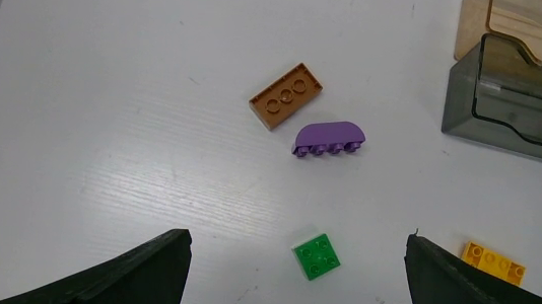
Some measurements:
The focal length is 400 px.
Counting items across the picture from one side, which side, left or right, should you count from for the purple lego near <317, 138> to be counted before the yellow lego near <479, 256>? left
Imagine a barrier running down the left edge of the frame. Which would be nearer to it sideways, the yellow lego near <479, 256> or the green lego near <317, 256>? the green lego
